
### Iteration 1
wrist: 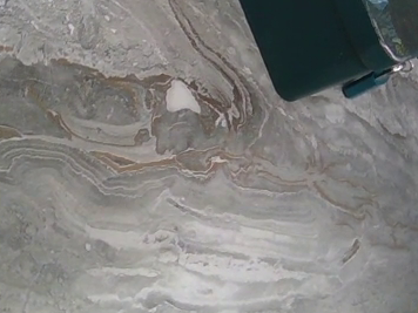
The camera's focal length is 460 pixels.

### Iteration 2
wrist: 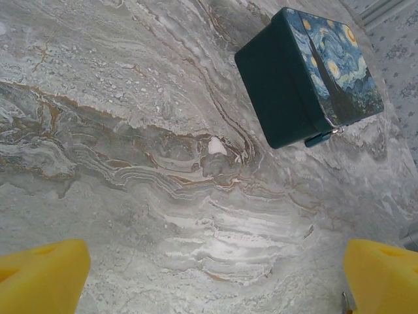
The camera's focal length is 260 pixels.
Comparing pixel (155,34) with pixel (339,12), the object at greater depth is pixel (339,12).
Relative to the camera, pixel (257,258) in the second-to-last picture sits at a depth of 244mm.
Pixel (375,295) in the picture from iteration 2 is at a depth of 76mm.
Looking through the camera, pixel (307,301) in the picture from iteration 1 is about 259mm away.
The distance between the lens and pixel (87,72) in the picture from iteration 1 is 203mm.
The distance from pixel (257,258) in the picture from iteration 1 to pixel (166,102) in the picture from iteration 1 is 93mm.
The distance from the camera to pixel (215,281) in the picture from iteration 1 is 222mm.
